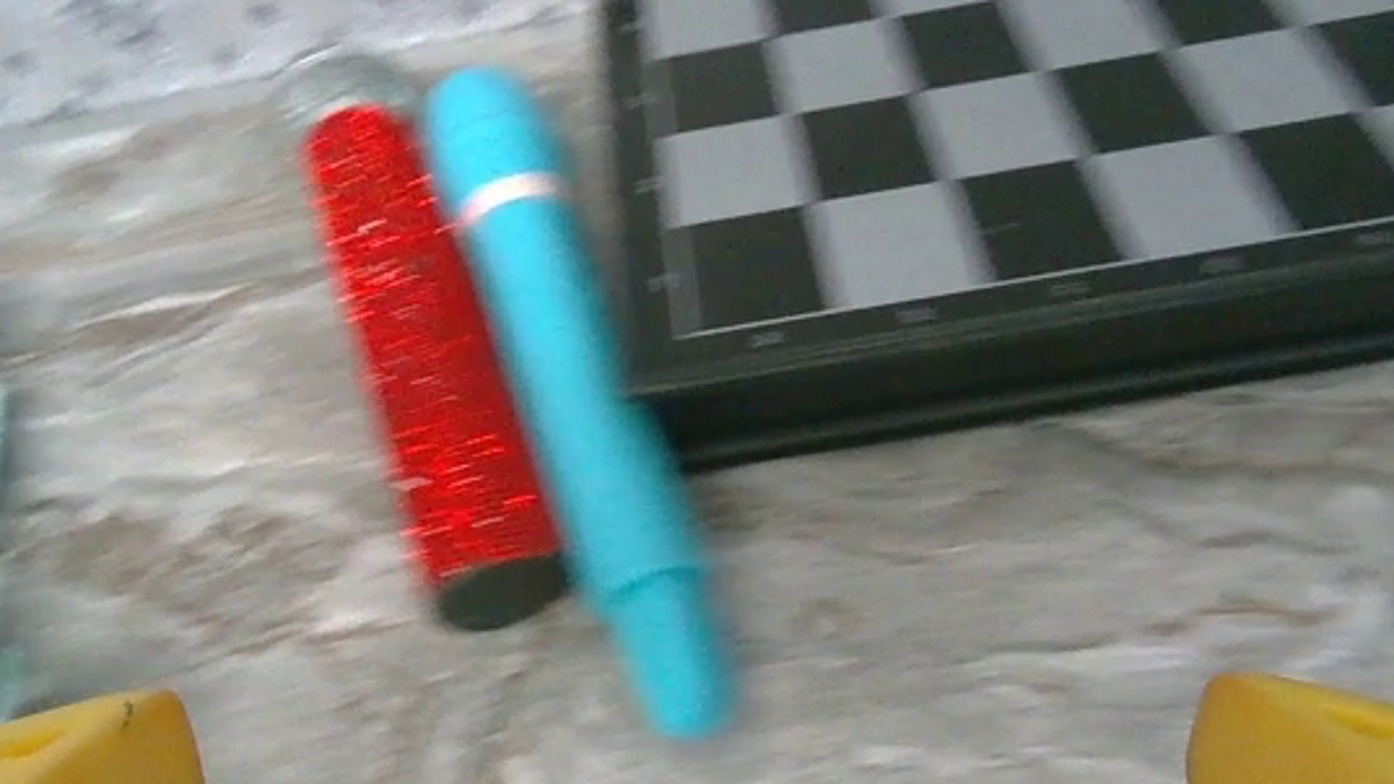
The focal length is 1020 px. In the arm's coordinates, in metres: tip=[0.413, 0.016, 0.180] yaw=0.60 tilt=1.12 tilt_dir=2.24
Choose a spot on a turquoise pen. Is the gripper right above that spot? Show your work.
Turquoise pen: pixel (577, 390)
Spot straight below the gripper: below the image
Error right in the image ≈ -0.048 m
Error up in the image ≈ 0.135 m
Image right, in the arm's axes = (cos(yaw), sin(yaw)) = (cos(0.60), sin(0.60)) = (0.825, 0.565)
Image up, in the arm's axes = (-sin(yaw), cos(yaw)) = (-0.565, 0.825)
Move = error right × image right + error up × image up = -0.048 × (0.825, 0.565) + 0.135 × (-0.565, 0.825) = (-0.116, 0.084) m
Target = tip + move = (0.413, 0.016) + (-0.116, 0.084) = (0.297, 0.100) m
Length of the move = √((-0.116)² + 0.084²) = 0.143 m
Lined up (within 0.02 m)? 0.143 ≥ 0.02, so no
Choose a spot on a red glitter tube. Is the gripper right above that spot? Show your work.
Red glitter tube: pixel (427, 364)
Spot straight below the gripper: below the image
Error right in the image ≈ -0.092 m
Error up in the image ≈ 0.148 m
Image right, in the arm's axes = (cos(yaw), sin(yaw)) = (cos(0.60), sin(0.60)) = (0.825, 0.565)
Image up, in the arm's axes = (-sin(yaw), cos(yaw)) = (-0.565, 0.825)
Move = error right × image right + error up × image up = -0.092 × (0.825, 0.565) + 0.148 × (-0.565, 0.825) = (-0.160, 0.070) m
Target = tip + move = (0.413, 0.016) + (-0.160, 0.070) = (0.253, 0.086) m
Length of the move = √((-0.160)² + 0.070²) = 0.175 m
Lined up (within 0.02 m)? 0.175 ≥ 0.02, so no
